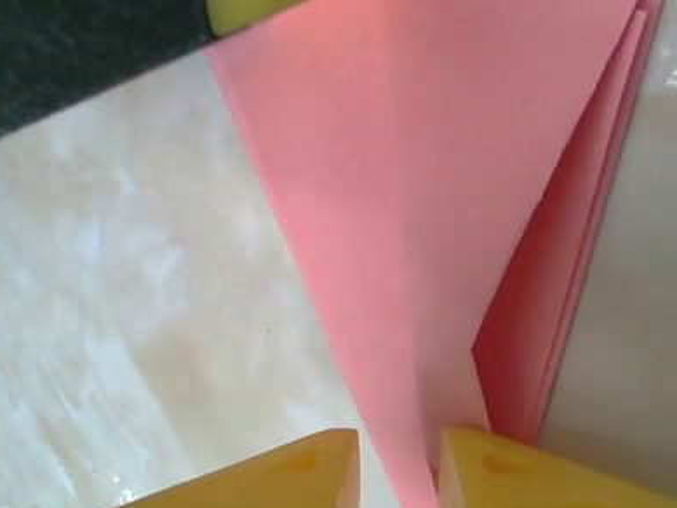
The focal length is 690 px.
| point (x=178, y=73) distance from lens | 13.1cm |
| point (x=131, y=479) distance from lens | 16.8cm |
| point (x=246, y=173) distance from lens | 12.2cm |
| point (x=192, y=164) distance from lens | 13.2cm |
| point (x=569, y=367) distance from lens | 8.5cm |
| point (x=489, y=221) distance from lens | 8.9cm |
